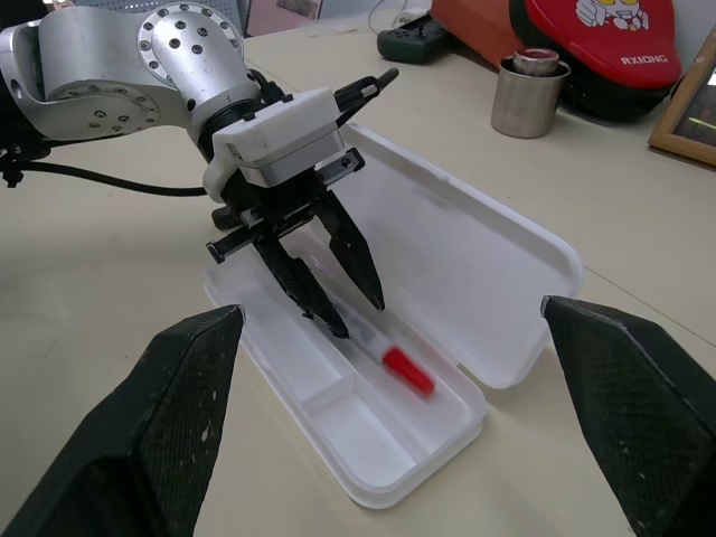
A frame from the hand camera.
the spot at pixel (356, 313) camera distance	11 inches
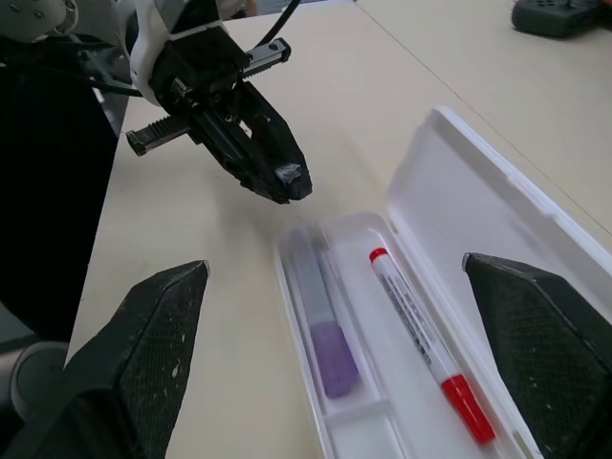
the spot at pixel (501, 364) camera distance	3 inches
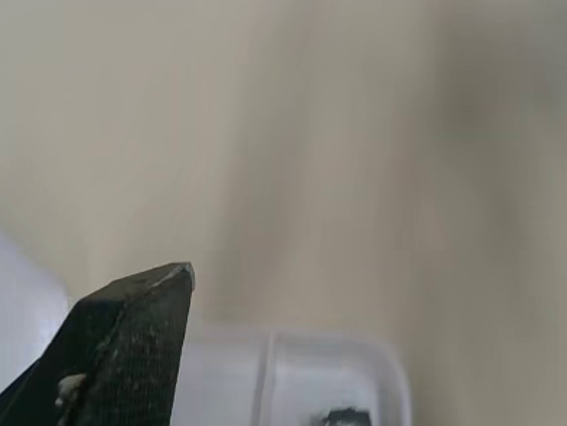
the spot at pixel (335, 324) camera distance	7 inches
